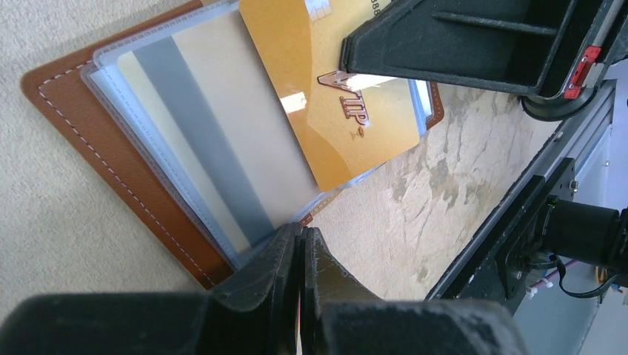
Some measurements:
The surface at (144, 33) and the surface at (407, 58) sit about 4 in from each other.
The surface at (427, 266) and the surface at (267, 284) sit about 8 in from each other.
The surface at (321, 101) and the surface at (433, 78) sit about 2 in from each other.
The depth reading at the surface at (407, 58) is 5 in.
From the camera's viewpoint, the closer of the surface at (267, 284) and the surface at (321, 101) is the surface at (267, 284).
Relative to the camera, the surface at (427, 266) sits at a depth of 10 in.
